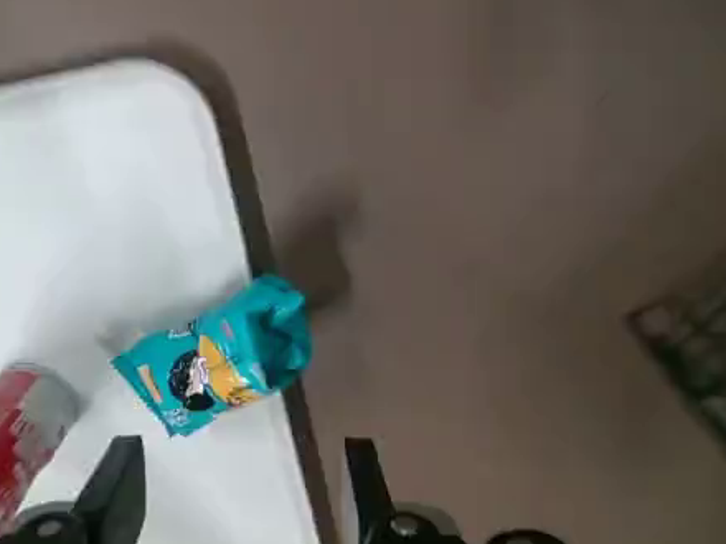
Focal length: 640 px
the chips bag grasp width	46 millimeters
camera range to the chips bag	291 millimeters
